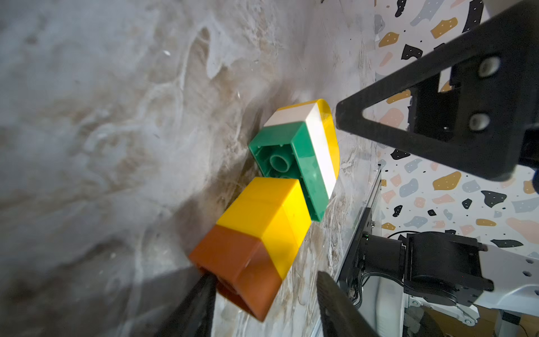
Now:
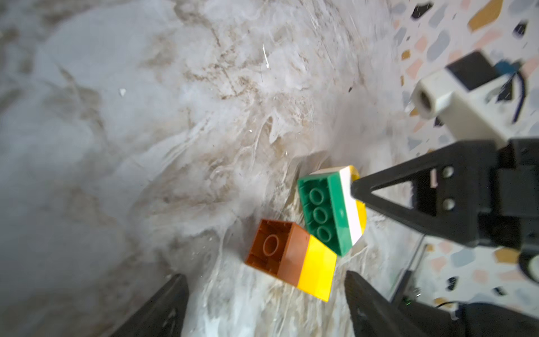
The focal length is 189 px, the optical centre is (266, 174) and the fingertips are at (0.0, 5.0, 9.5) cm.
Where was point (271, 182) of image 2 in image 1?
[218, 142]
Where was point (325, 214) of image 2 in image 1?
[296, 177]
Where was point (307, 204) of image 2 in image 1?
[269, 171]
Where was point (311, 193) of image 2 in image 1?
[271, 159]
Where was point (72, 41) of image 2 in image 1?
out of view
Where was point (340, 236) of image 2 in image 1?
[316, 204]
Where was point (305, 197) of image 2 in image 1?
[264, 164]
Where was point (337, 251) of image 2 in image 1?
[315, 219]
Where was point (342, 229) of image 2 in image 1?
[318, 194]
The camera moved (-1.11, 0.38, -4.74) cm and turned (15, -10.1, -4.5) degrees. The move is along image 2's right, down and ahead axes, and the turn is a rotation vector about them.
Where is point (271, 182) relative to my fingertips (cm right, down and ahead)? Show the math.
Same point in image 1: (218, 142)
Lens distortion: small
With the camera's turn undone = (218, 142) rotated by (-15, 10.1, 4.5) degrees = (253, 190)
Parallax in x = 253 − 271 = -18 px
Pixels from centre = 253 − 266 = -13 px
Depth = (focal length × move right − pixels from centre × move ahead) ÷ parallax = (189 × (-1.11) − (-13) × (-4.74)) ÷ (-18) = (-209.79 − 61.62) ÷ (-18) = -271.41 ÷ (-18) = 15.1 cm
Right of the camera ≈ 0.5 cm
Down from the camera ≈ 0.5 cm
Offset = (right, down, depth) − fingertips = (0.5, 0.5, 15.1) − (0.0, 5.0, 9.5) = (0.5, -4.5, 5.6) cm
Would the fingertips close on that exact spot? no
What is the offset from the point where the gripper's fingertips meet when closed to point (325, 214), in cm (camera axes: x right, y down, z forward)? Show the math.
Same point in image 1: (296, 177)
Lens distortion: small, but non-square pixels can throw off triangulation
Estimated depth ≈ 15.9 cm
Right of the camera ≈ 5.0 cm
Down from the camera ≈ 3.1 cm
Offset = (right, down, depth) − fingertips = (5.0, 3.1, 15.9) − (0.0, 5.0, 9.5) = (5.0, -1.9, 6.4) cm
Would the fingertips close on that exact spot? no
